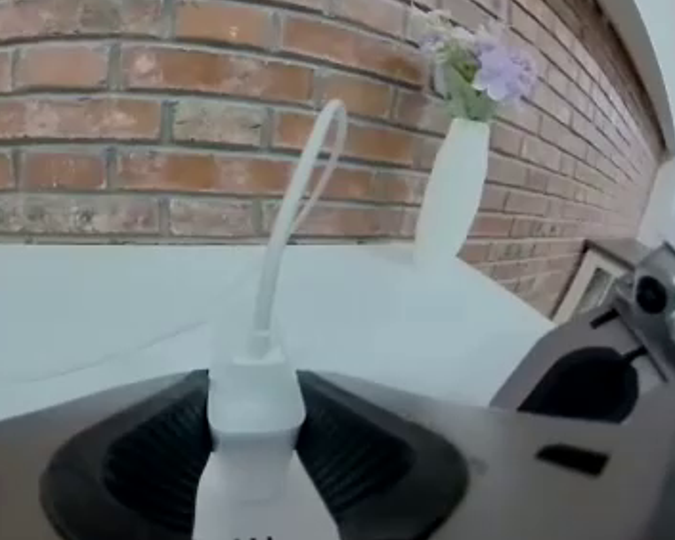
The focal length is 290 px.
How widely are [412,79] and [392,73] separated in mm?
36

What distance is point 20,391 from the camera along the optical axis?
0.113 meters

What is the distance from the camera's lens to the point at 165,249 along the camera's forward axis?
1.047 ft

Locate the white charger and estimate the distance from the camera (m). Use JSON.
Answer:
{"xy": [257, 410], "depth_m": 0.090}

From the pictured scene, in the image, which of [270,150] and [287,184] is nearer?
[270,150]

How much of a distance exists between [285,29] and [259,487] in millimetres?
407

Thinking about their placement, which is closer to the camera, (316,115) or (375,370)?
(375,370)

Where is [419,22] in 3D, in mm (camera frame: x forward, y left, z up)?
(290, -121, 295)

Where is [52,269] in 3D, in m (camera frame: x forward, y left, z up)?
(0.218, 0.304, -0.010)

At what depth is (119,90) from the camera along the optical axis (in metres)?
0.215

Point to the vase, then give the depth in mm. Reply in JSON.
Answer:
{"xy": [452, 188], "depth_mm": 386}

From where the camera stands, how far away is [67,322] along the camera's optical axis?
0.581 feet

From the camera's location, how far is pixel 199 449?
83 millimetres

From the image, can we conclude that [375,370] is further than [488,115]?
No

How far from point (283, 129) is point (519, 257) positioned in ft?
2.433

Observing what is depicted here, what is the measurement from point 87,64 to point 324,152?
1.025 feet

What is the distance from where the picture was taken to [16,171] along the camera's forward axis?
18.8cm

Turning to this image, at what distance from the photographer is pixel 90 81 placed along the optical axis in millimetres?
193

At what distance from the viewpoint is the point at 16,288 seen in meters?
0.175
